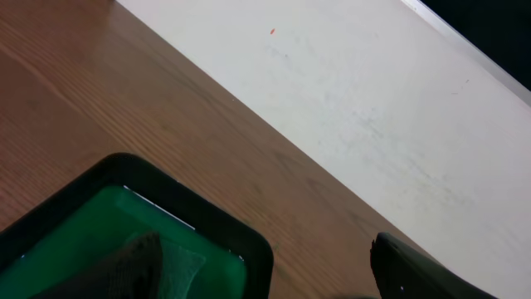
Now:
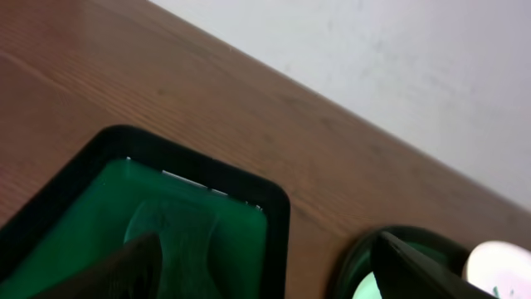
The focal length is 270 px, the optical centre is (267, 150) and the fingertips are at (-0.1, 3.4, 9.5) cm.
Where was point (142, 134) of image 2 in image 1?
[145, 166]
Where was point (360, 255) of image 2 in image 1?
out of view
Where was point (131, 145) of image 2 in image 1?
[131, 174]
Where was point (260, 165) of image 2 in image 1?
[246, 215]
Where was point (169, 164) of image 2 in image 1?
[163, 199]
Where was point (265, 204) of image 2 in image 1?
[246, 256]
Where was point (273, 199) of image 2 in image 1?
[256, 251]
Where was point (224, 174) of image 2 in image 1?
[214, 217]
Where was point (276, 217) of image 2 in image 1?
[256, 270]
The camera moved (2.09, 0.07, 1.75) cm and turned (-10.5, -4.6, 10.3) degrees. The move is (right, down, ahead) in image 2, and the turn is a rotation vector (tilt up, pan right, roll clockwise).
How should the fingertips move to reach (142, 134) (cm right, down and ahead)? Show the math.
In image 1: (145, 166)
Lens distortion: small
With the camera's turn undone = (145, 166) rotated by (10.5, 4.6, -10.3) degrees = (171, 136)
Disparity in x = 171 - 142 = 29 px
Pixels from centre = 171 - 267 = -96 px
Depth = (focal length × move right - pixels from centre × move ahead) / disparity = (270 × 2.09 - (-96) × 1.75) / 29 = (564.3 - (-168)) / 29 = 732.3 / 29 = 25.3 cm
Right of the camera = (x - centre x) × depth / focal length = (142 - 267) × 25.3 / 270 = -11.7 cm
Down from the camera = (y - centre y) × depth / focal length = (134 - 150) × 25.3 / 270 = -1.5 cm
Offset = (right, down, depth) - fingertips = (-11.7, -1.5, 25.3) - (-0.1, 3.4, 9.5) = (-11.6, -4.9, 15.8) cm
Would closing now pinch that exact spot? no
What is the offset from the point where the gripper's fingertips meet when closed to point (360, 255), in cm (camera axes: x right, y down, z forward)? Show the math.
In image 1: out of view, so can't triangulate
Estimated depth ≈ 30.2 cm
Right of the camera = (x - centre x) × depth / focal length = (360 - 267) × 30.2 / 270 = 10.4 cm
Down from the camera = (y - centre y) × depth / focal length = (255 - 150) × 30.2 / 270 = 11.7 cm
Offset = (right, down, depth) - fingertips = (10.4, 11.7, 30.2) - (-0.1, 3.4, 9.5) = (10.5, 8.3, 20.7) cm
Would closing now pinch that exact spot? no
